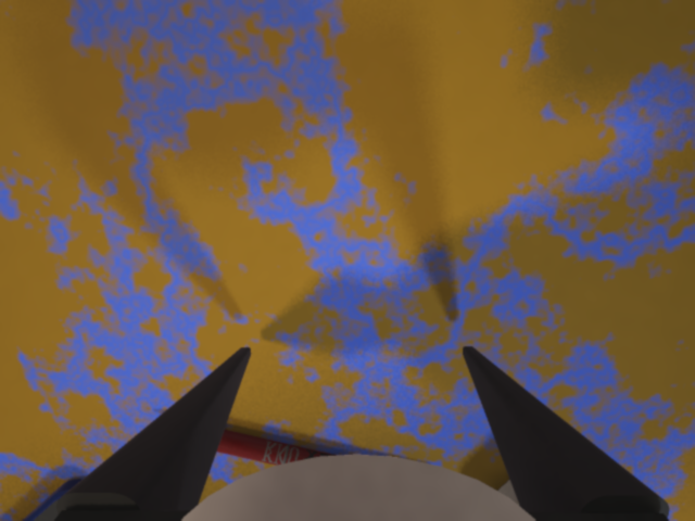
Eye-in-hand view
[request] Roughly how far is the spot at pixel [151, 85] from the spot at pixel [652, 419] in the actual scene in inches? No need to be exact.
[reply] 8
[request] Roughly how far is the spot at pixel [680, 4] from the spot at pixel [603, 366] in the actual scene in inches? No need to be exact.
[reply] 4
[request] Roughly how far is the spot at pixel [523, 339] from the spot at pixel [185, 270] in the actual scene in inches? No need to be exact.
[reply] 5
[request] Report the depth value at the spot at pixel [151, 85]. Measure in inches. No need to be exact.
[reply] 4
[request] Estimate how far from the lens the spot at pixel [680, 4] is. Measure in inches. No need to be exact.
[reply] 4
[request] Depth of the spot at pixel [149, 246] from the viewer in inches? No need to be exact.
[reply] 5
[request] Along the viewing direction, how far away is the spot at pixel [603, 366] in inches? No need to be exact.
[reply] 5
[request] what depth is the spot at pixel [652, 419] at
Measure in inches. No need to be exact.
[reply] 5
